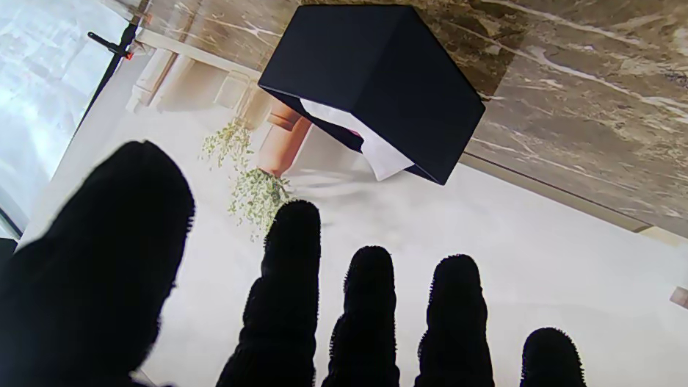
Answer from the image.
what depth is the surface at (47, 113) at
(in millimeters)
It's roughly 1653 mm from the lens.

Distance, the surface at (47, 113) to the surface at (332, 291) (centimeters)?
~165.1 cm

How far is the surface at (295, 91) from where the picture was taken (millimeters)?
The camera is 292 mm from the surface at (295, 91).

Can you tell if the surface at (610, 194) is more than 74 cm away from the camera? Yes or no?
no

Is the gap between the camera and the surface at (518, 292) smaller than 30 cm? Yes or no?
no

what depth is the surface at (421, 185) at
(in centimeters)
About 62.9 cm.

